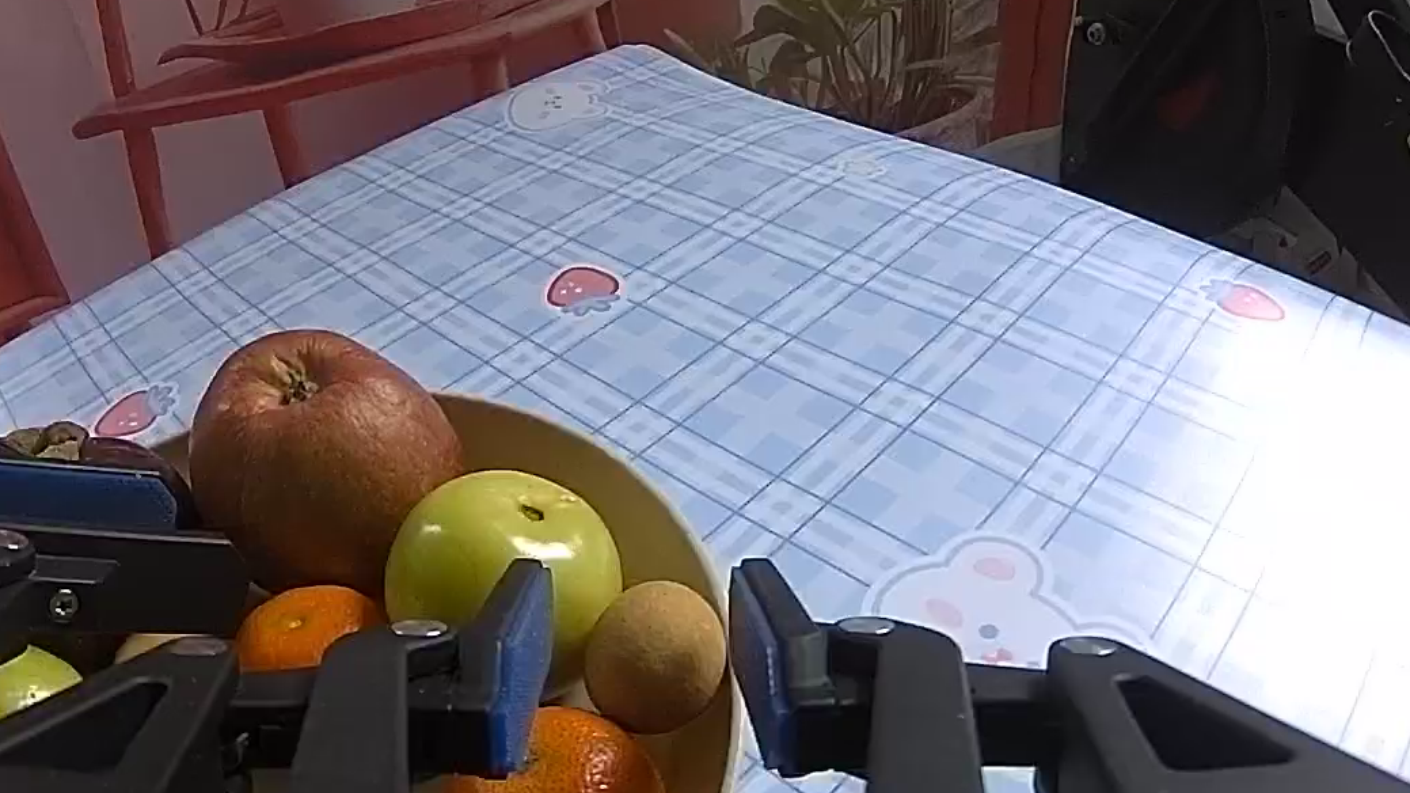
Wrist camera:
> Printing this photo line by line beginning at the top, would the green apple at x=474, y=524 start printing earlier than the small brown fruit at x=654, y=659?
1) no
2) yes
2) yes
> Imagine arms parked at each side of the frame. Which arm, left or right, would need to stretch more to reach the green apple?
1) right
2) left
1) right
